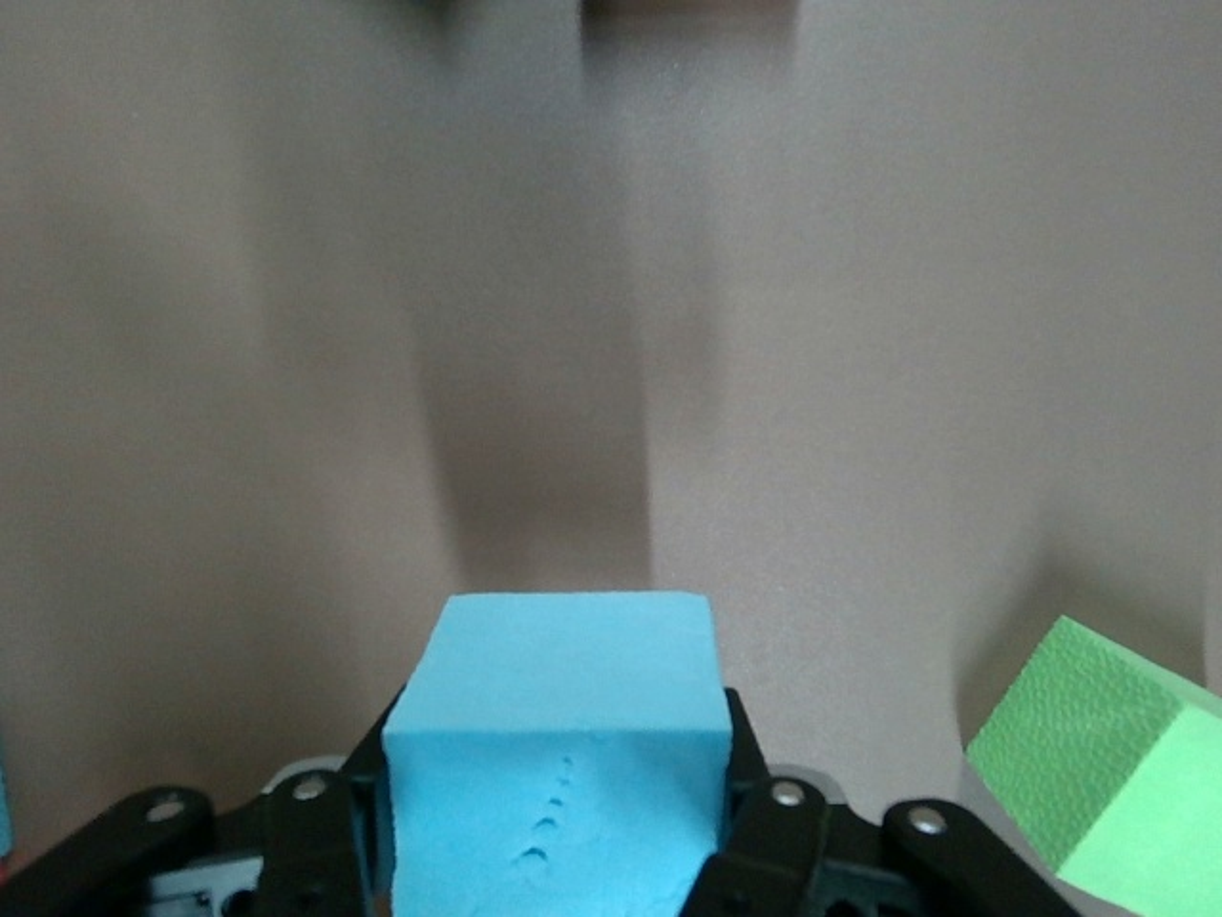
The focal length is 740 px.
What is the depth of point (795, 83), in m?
0.226
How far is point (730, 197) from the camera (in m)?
0.233
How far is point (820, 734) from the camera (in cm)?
26.3
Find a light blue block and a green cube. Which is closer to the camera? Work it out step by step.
Light blue block: pixel (558, 730), depth ≈ 11.9 cm
Green cube: pixel (1096, 749), depth ≈ 21.1 cm
Compare the depths: 11.9 < 21.1
Closer to the camera: light blue block
